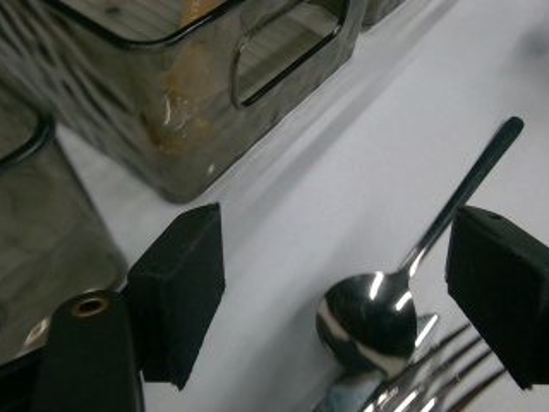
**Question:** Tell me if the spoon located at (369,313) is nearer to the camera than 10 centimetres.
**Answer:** no

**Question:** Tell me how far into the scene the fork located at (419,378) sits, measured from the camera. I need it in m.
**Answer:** 0.132 metres

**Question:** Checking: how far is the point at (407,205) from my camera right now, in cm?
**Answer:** 17.3 centimetres

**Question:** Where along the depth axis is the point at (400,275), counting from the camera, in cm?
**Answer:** 15.2 centimetres

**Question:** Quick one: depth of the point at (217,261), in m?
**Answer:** 0.093 metres

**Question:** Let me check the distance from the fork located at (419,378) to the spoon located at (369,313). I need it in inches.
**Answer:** 1.2 inches

